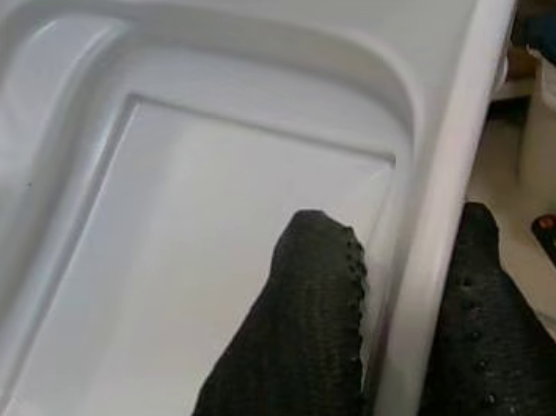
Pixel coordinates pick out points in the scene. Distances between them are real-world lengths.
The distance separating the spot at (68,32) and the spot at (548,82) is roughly 94 centimetres.
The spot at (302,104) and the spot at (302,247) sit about 6 centimetres from each other.
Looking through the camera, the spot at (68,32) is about 14 centimetres away.
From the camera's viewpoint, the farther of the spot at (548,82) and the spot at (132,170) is the spot at (548,82).
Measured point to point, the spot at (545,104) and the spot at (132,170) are 97 centimetres apart.
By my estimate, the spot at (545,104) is 97 centimetres from the camera.
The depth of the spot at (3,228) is 13 centimetres.
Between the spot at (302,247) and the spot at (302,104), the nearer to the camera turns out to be the spot at (302,247).
